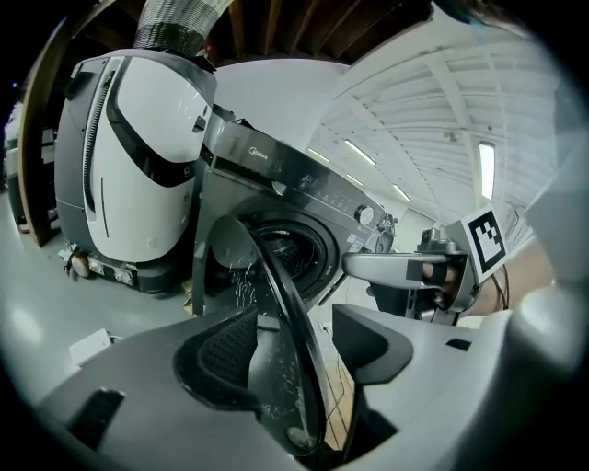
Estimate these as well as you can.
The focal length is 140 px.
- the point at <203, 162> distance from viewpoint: 89 cm
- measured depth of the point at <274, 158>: 31 cm
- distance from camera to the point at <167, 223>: 49 cm
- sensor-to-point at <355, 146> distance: 311 cm
